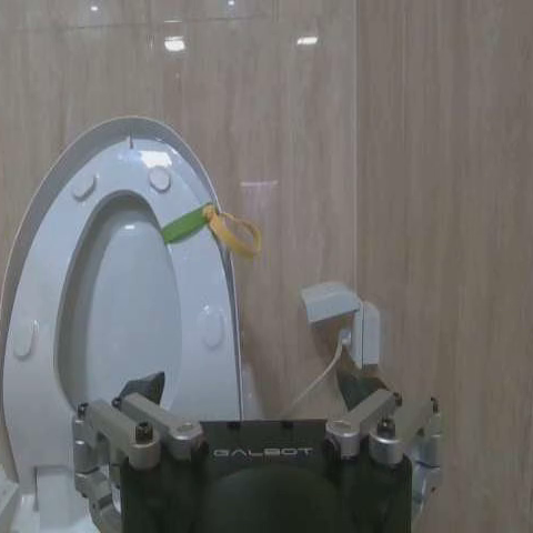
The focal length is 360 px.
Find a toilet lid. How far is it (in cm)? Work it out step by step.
Position in the image: (108, 305)
Endpoints: (2, 307), (235, 298)
Size in pixels = sqrt((235 - 2)**2 + (307 - 298)**2) = 233 px
Actual size ~ 36.5 cm
Depth = focal length * actual size / size in pixels = 360 * 36.5 / 233 = 56.4 cm
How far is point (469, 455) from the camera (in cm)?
46.7
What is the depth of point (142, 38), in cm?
85.8
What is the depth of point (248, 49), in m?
0.86
